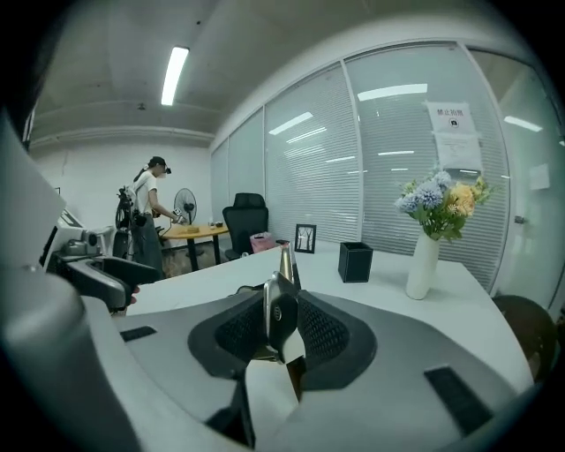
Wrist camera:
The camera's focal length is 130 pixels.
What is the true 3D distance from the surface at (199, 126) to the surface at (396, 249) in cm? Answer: 420.7 centimetres
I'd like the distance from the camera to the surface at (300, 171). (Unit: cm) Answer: 119.6 centimetres
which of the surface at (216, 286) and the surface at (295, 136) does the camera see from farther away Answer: the surface at (295, 136)
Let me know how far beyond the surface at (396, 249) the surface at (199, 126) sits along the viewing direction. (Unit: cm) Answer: 174.7 centimetres
